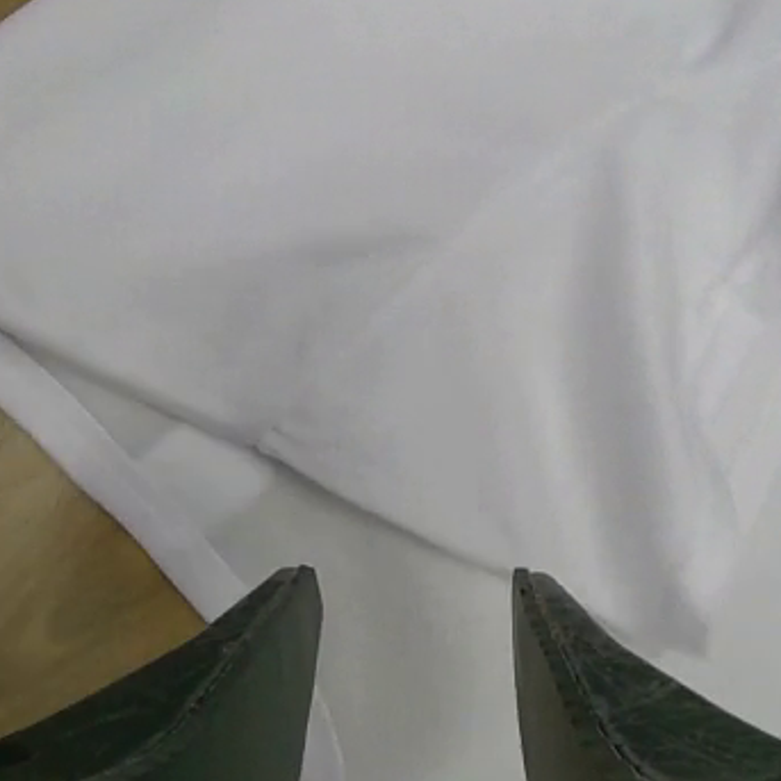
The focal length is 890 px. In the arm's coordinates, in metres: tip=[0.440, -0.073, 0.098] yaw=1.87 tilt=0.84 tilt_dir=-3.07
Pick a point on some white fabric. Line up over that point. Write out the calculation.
White fabric: at (706, 276)
Where the gripper would land: (344, 524)
Offset right in the image ≈ 0.103 m
Offset up in the image ≈ 0.067 m
Image right, in the arm's axes = (cos(yaw), sin(yaw)) = (cos(1.87), sin(1.87)) = (-0.295, 0.956)
Image up, in the arm's axes = (-sin(yaw), cos(yaw)) = (-0.956, -0.295)
Move = offset right × image right + offset up × image up = 0.103 × (-0.295, 0.956) + 0.067 × (-0.956, -0.295) = (-0.094, 0.079) m
Target = tip + move = (0.440, -0.073) + (-0.094, 0.079) = (0.346, 0.006) m
Length of the move = √((-0.094)² + 0.079²) = 0.123 m
Lined up before moving (within 0.02 m)? 0.123 ≥ 0.02, so no
